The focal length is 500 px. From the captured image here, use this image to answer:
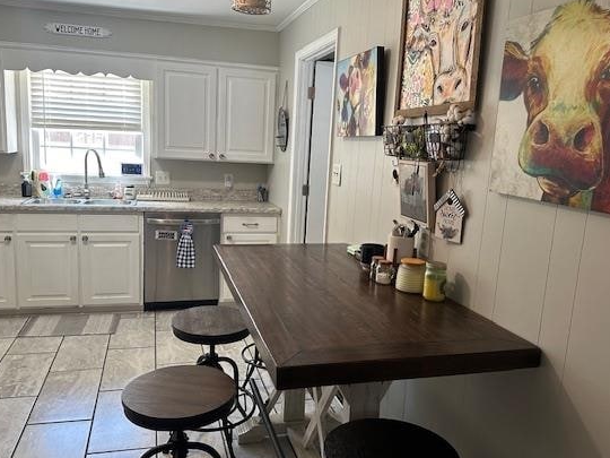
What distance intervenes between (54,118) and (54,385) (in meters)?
2.46

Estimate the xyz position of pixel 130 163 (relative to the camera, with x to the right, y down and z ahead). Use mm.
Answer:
(-1594, -598, 4543)

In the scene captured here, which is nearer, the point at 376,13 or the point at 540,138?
the point at 540,138

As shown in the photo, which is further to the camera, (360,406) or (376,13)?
(376,13)

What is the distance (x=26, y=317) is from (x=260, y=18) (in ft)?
10.2

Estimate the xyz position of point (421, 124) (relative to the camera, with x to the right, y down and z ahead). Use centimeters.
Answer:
(46, -41, 199)

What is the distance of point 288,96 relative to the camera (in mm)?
4180

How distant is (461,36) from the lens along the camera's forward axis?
178 cm

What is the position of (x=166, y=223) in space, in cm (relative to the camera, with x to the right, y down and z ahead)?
(-114, -5, 409)

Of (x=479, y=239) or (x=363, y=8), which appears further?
(x=363, y=8)

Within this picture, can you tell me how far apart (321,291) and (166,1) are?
299cm

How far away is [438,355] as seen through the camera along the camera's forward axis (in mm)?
1333

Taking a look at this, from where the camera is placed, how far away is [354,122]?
271cm

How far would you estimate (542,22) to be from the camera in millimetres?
1420

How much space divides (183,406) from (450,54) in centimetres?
153

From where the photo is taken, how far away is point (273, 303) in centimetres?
163

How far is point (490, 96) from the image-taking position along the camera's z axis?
5.42 ft

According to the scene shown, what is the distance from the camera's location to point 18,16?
3.97 m

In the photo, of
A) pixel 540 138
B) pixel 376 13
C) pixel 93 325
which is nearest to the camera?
pixel 540 138

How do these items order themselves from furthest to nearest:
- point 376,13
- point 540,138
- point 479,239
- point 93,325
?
point 93,325 > point 376,13 > point 479,239 > point 540,138

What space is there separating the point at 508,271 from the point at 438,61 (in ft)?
2.82

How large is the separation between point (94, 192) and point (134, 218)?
2.17 ft

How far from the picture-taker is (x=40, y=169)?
435 centimetres
